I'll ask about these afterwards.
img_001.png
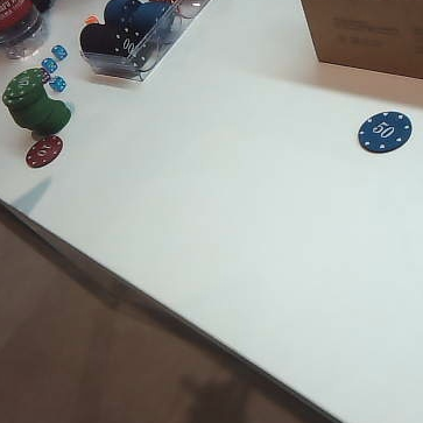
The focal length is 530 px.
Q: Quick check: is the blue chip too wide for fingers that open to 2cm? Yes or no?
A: Yes
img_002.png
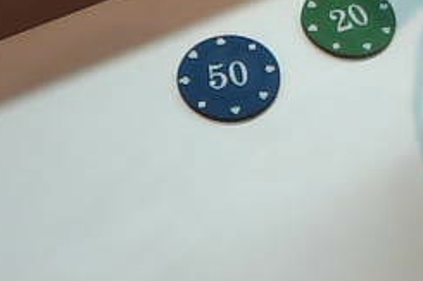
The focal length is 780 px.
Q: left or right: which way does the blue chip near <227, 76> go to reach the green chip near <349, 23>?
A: right
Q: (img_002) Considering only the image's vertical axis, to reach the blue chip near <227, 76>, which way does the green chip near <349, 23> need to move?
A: down
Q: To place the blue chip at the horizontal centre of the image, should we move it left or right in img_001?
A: left
